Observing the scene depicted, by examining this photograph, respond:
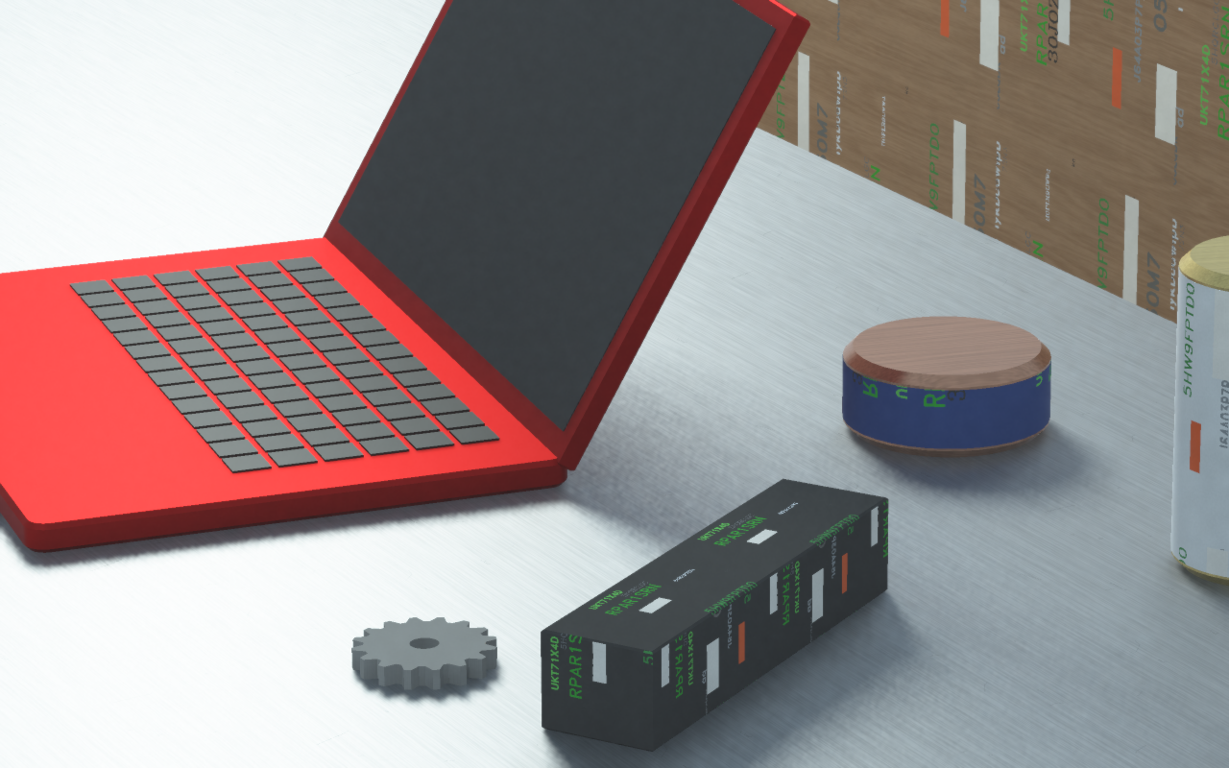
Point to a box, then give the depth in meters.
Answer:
[712, 614], 1.835 meters

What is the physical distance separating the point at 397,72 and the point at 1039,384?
2.121 ft

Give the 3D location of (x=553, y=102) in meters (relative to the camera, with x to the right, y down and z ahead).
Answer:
(-0.026, -0.119, 2.200)

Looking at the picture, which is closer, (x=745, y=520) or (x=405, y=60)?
(x=745, y=520)

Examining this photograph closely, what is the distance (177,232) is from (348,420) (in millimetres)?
320

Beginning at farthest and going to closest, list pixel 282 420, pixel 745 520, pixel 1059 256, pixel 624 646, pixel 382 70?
pixel 1059 256 > pixel 382 70 > pixel 282 420 > pixel 745 520 > pixel 624 646

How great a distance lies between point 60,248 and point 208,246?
0.223ft

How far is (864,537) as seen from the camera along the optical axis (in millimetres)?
1934

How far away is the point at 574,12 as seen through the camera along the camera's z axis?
2218mm

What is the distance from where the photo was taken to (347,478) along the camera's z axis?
2047mm

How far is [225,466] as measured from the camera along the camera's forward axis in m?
2.062

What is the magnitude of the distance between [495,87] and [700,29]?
0.173 m

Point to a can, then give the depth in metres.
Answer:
(946,386), 2.087 metres

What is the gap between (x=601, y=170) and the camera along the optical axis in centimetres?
213.5

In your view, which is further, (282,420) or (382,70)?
(382,70)

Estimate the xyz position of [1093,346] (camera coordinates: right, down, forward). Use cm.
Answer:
(20.5, -1.6, 223.5)

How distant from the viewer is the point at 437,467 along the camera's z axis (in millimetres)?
2059

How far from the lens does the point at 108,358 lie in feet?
7.189

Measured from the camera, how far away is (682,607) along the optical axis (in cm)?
184.0
